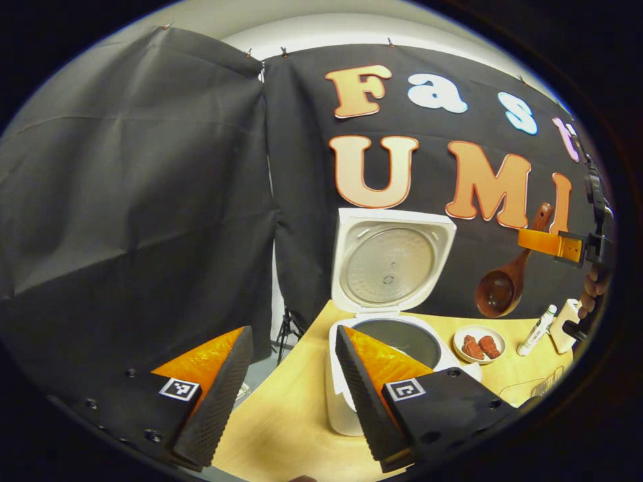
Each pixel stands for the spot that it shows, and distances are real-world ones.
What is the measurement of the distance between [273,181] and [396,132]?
0.578m

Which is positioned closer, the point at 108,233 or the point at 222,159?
the point at 108,233

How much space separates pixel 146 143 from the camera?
36.3cm

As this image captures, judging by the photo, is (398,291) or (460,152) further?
(460,152)

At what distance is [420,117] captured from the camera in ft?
1.974

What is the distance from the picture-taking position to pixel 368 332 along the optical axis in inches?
17.44

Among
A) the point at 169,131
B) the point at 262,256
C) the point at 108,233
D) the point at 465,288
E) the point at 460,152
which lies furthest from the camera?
the point at 262,256

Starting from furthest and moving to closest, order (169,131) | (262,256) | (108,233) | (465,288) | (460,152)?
(262,256) → (465,288) → (460,152) → (169,131) → (108,233)

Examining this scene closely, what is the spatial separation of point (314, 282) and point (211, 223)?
610 millimetres

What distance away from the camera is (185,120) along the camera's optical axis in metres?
0.454

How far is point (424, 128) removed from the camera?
61.1cm

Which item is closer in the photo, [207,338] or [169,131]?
[169,131]

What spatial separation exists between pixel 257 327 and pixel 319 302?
0.374 metres

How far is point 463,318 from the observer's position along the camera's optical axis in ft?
2.102

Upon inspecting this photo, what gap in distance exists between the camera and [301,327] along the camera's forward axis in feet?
3.732

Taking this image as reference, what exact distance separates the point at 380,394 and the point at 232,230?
2.507 feet

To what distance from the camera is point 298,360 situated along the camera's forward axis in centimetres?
48.2

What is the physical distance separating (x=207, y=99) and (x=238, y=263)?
2.379ft

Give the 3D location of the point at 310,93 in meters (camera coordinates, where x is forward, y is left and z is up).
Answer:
(0.754, 0.020, 0.761)

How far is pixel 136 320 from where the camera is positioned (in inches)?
14.81

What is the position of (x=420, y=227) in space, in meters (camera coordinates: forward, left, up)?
(0.373, -0.187, 0.030)

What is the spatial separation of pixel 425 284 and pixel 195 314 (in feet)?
2.261

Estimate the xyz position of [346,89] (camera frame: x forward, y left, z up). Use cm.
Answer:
(68.5, -13.5, 72.3)
